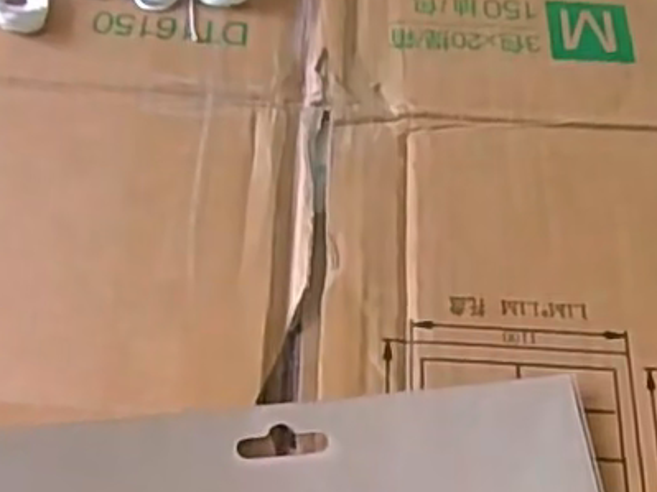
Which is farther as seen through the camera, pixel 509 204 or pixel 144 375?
pixel 509 204

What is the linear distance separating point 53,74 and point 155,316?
118 mm

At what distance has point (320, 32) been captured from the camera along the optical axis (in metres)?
0.408

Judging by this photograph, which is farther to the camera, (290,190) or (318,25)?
(318,25)

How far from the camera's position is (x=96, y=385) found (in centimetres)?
32.1

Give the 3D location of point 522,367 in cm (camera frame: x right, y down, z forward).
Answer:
(6.5, 4.1, 33.8)

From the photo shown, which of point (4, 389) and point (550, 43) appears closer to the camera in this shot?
point (4, 389)

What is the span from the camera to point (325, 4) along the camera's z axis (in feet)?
1.364

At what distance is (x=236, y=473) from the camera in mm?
307

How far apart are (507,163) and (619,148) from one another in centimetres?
4.4

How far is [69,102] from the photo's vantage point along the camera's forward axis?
0.383 m

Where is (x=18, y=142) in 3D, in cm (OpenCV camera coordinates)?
(-11.8, -4.0, 37.0)

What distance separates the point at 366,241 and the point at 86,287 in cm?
10.1

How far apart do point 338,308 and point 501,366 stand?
58mm

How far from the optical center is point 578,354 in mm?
342

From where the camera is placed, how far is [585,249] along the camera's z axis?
1.179ft

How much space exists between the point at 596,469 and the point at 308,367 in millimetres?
97

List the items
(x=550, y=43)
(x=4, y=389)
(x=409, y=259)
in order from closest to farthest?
(x=4, y=389), (x=409, y=259), (x=550, y=43)

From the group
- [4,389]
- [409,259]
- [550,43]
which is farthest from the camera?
[550,43]

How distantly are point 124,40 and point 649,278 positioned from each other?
0.225 m

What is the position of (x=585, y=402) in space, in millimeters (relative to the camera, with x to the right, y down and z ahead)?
(85, 52, 334)

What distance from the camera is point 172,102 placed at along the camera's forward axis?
1.263 feet

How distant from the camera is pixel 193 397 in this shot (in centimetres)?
32.4
